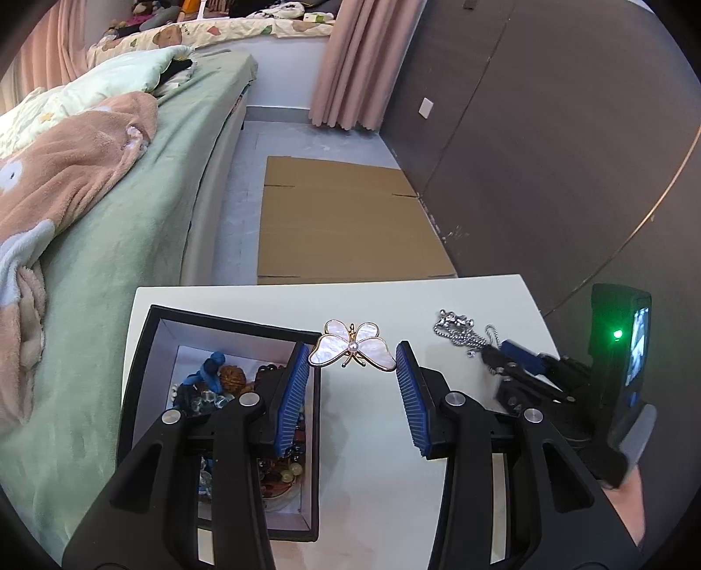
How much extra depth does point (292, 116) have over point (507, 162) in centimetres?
About 68.8 cm.
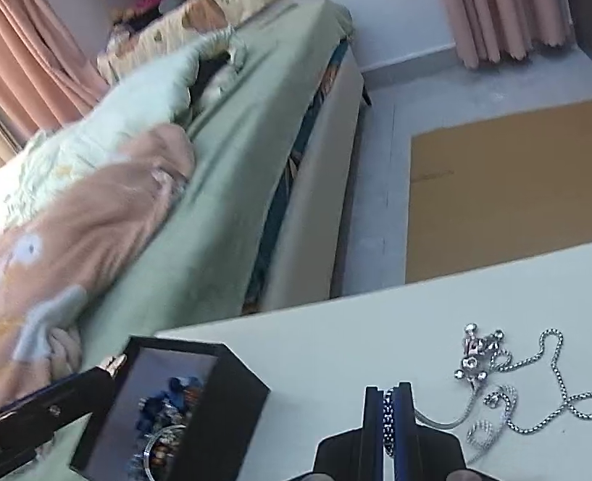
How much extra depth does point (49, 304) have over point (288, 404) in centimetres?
About 18.4 cm.
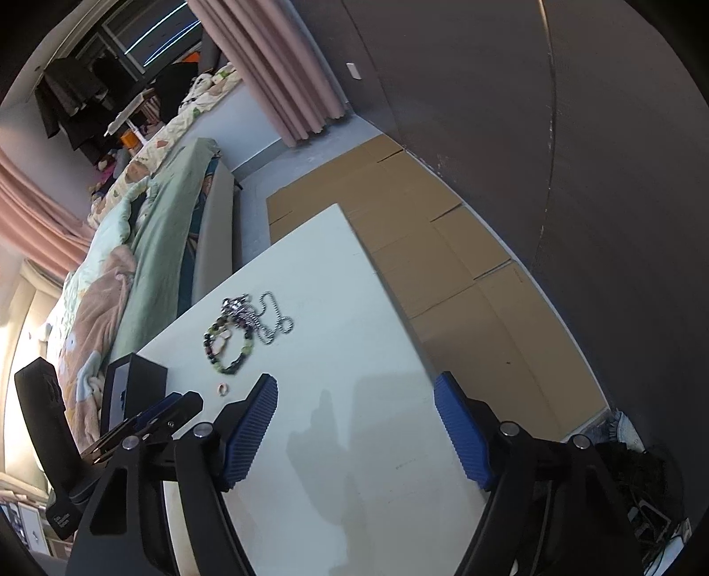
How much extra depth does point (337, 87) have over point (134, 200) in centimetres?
About 51.6 cm.
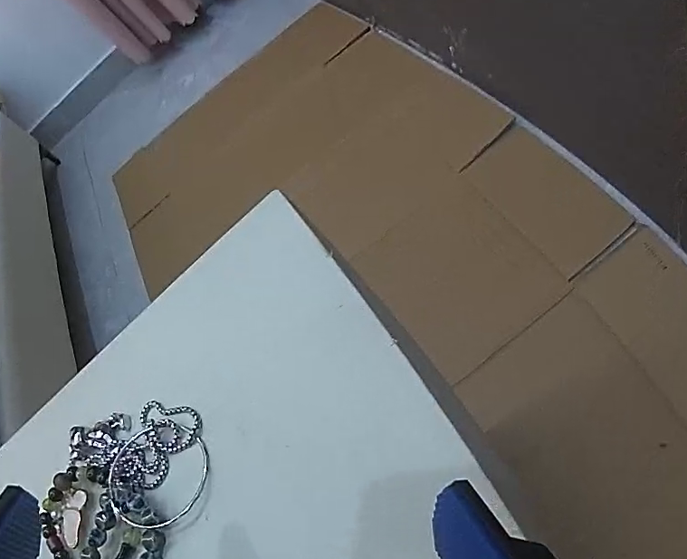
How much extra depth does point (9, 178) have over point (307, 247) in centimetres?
About 84.1 cm.
